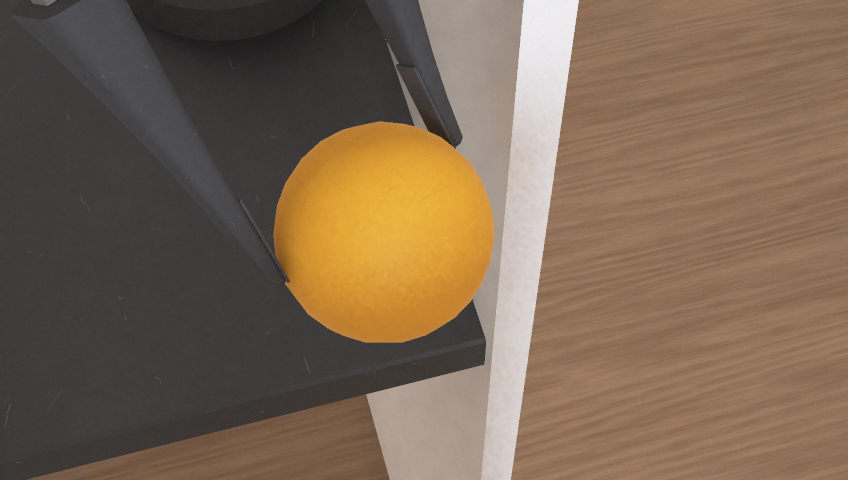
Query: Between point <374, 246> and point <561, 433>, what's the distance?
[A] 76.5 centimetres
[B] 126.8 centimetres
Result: B
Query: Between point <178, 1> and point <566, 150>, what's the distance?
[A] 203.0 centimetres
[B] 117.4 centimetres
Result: B
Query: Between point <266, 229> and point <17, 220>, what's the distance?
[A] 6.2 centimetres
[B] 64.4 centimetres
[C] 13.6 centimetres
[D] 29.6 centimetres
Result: C
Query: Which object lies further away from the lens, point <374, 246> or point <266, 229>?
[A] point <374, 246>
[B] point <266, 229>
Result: B
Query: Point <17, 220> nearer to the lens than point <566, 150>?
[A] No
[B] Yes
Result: B
